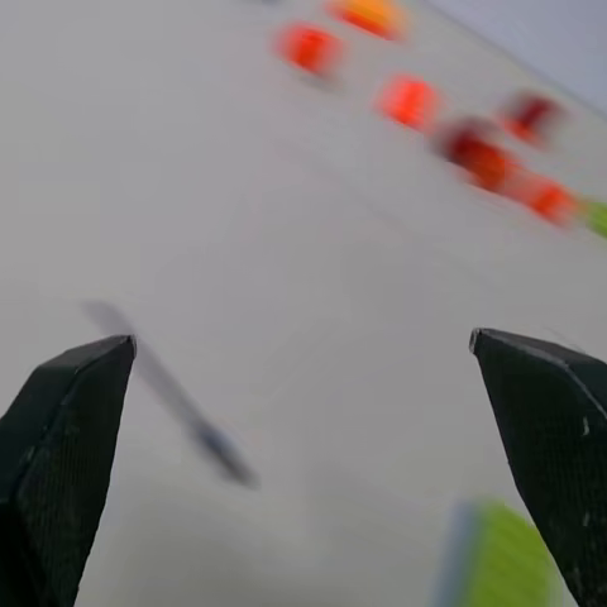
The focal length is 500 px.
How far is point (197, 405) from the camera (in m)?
0.206
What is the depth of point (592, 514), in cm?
6.7
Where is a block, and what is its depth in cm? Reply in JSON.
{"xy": [406, 101], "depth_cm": 42.3}
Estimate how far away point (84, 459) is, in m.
0.074
